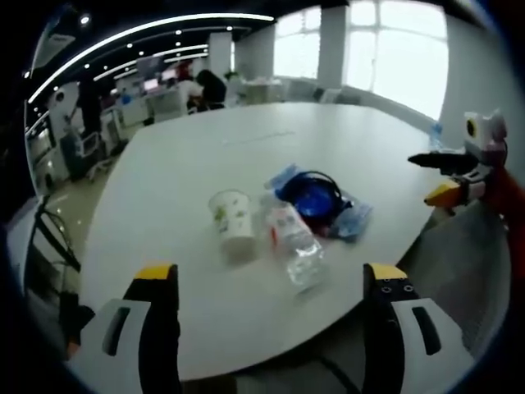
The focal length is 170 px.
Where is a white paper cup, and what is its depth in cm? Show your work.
Position in the image: (228, 204)
Opposite edges: (227, 189), (236, 259)
Size in the image = √((236 − 227)² + (259 − 189)²) = 71 px
True size ≈ 10.8 cm
Distance = focal length × true size ÷ size in the image = 170 × 10.8 ÷ 71 = 25.9 cm
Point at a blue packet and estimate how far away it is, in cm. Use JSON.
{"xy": [349, 225], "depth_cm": 28.5}
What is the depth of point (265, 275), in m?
0.23
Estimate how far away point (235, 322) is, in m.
0.17
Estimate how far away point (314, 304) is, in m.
0.19
